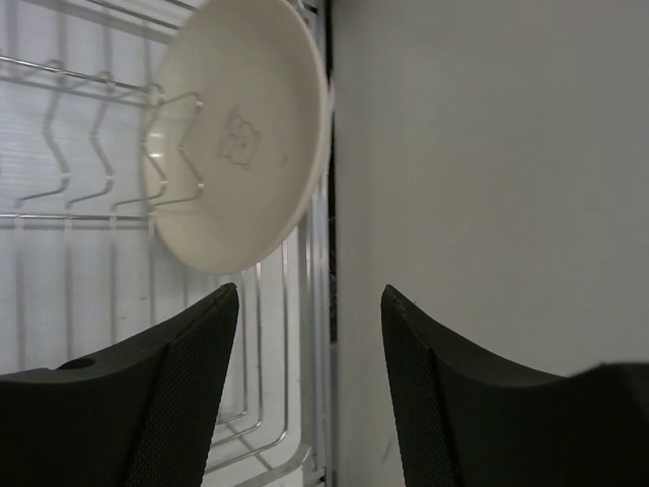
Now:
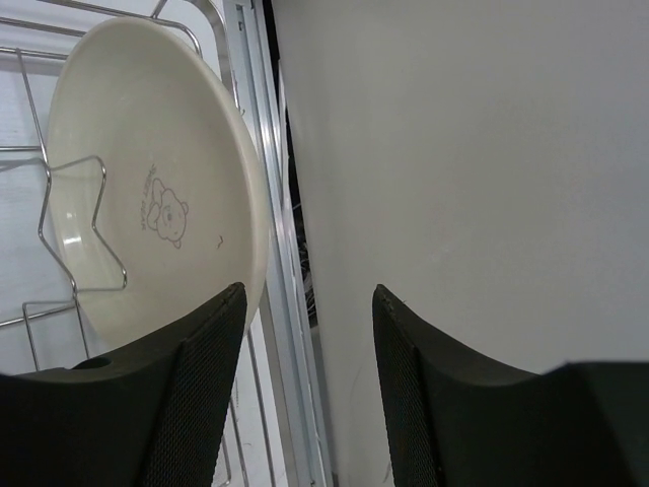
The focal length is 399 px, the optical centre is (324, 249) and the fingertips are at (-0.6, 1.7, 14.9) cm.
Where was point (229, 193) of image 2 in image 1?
[298, 119]
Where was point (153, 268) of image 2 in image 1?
[222, 185]
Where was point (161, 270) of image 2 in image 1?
[229, 187]
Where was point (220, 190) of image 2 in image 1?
[290, 120]
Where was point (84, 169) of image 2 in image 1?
[183, 102]
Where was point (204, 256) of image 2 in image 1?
[266, 175]
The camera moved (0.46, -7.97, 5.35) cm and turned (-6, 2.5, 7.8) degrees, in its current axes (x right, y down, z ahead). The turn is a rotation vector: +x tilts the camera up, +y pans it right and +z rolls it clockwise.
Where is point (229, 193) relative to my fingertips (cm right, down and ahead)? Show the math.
Match in image 1: (298, 119)
Lens distortion: small
Corrected for the turn = (298, 119) rotated by (6, -2.5, -7.8) degrees = (258, 77)
Disparity in y = 77 - 193 = -116 px
Pixels from centre = 77 - 249 = -172 px
Depth = (focal length × move down - pixels from centre × move ahead) / disparity = (399 × (-7.97) - (-172) × 5.35) / (-116) = (-3180.03 - (-920.2)) / (-116) = -2259.83 / (-116) = 19.5 cm
Right of the camera = (x - centre x) × depth / focal length = (229 - 324) × 19.5 / 399 = -4.6 cm
Down from the camera = (y - centre y) × depth / focal length = (193 - 249) × 19.5 / 399 = -2.7 cm
Offset = (right, down, depth) - fingertips = (-4.6, -2.7, 19.5) - (-0.6, 1.7, 14.9) = (-4.0, -4.4, 4.6) cm
Between the fingers? no
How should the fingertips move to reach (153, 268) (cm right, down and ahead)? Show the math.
Match in image 1: (222, 185)
Lens distortion: small
Corrected for the turn = (222, 185) rotated by (6, -2.5, -7.8) degrees = (190, 157)
Disparity in y = 157 - 268 = -111 px
Pixels from centre = 157 - 249 = -92 px
Depth = (focal length × move down - pixels from centre × move ahead) / disparity = (399 × (-7.97) - (-92) × 5.35) / (-111) = (-3180.03 - (-492.2)) / (-111) = -2687.83 / (-111) = 24.2 cm
Right of the camera = (x - centre x) × depth / focal length = (153 - 324) × 24.2 / 399 = -10.4 cm
Down from the camera = (y - centre y) × depth / focal length = (268 - 249) × 24.2 / 399 = 1.2 cm
Offset = (right, down, depth) - fingertips = (-10.4, 1.2, 24.2) - (-0.6, 1.7, 14.9) = (-9.8, -0.5, 9.3) cm
Between the fingers? no
